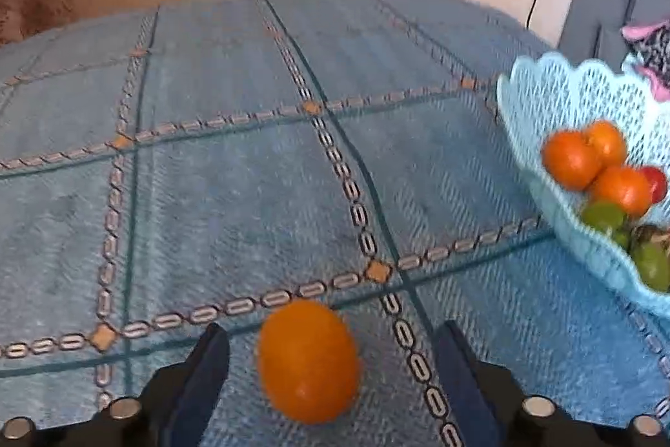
Would turning the camera to the left make the blue checked cloth at pixel (90, 192) drift toward the edge of the frame?

no

On which side should I place a label so it stays clear of the big orange at pixel (624, 186), right or left?

left

Turn the picture a full 360 degrees. Is the orange fruit at pixel (308, 366) now to the right or left of the big orange at pixel (624, 186)?

left

